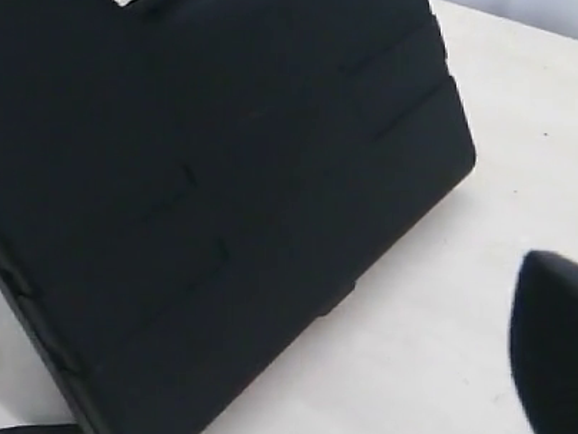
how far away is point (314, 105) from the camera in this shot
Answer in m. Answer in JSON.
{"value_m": 0.331}

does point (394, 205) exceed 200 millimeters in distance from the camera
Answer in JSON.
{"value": true}

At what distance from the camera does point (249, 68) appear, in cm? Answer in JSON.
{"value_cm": 30.1}

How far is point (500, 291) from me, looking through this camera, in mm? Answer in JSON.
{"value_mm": 433}

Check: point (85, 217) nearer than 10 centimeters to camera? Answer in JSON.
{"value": false}

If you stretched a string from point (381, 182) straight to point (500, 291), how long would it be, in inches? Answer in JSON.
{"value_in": 4.5}

